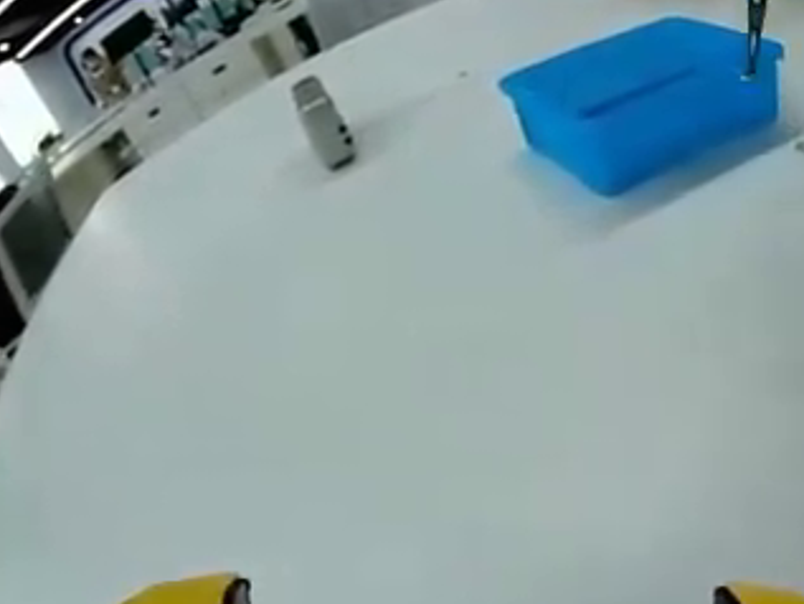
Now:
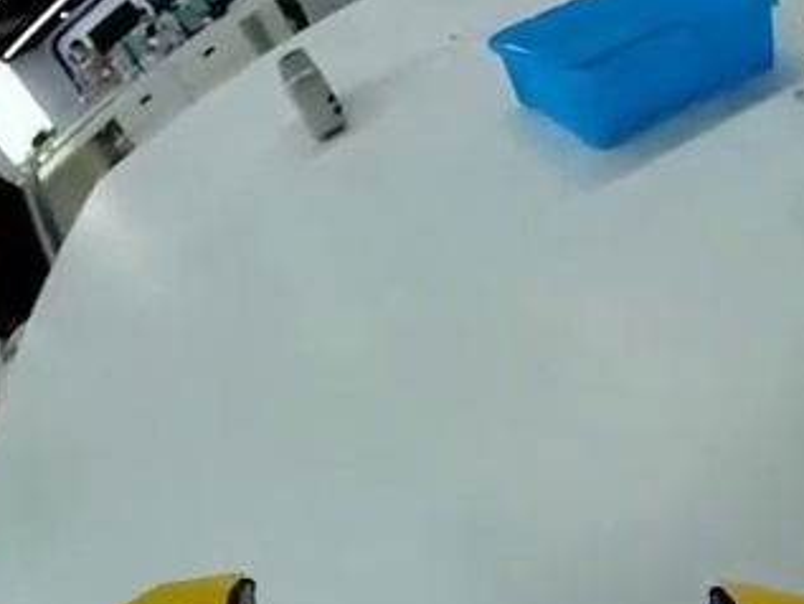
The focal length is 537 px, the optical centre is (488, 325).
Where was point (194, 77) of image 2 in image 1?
[203, 94]
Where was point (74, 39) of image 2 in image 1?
[87, 46]
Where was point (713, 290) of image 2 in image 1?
[709, 340]
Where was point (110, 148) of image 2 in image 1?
[116, 159]
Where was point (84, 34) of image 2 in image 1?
[97, 41]
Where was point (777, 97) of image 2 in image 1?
[779, 149]
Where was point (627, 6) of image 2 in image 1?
[637, 53]
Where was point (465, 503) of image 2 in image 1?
[461, 537]
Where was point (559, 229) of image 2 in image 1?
[561, 274]
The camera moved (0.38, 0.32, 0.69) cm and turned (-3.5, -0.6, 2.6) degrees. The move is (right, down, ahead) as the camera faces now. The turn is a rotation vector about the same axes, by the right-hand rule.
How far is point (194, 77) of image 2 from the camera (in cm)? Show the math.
In image 1: (203, 94)
Lens distortion: too large to triangulate
Depth by eye ≈ 211.4 cm
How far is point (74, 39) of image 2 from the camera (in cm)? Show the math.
In image 1: (87, 46)
Lens distortion: too large to triangulate
Depth by eye ≈ 357.5 cm
